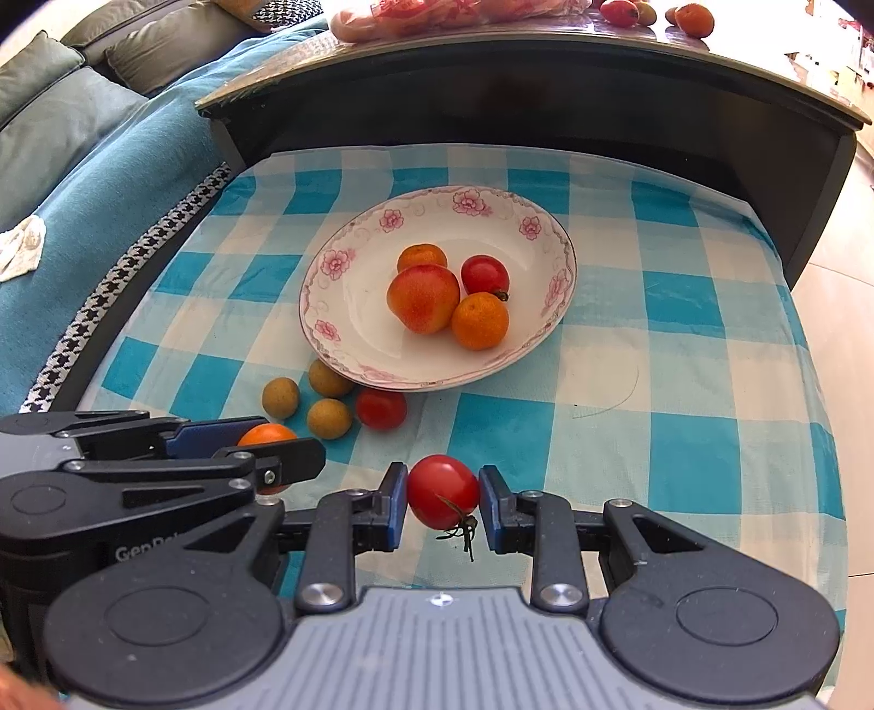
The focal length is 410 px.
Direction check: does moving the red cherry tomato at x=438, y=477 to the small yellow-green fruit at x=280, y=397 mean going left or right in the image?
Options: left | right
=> left
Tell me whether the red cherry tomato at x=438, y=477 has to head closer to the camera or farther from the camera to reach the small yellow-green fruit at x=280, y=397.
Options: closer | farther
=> farther
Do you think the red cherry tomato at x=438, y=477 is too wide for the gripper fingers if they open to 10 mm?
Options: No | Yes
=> Yes
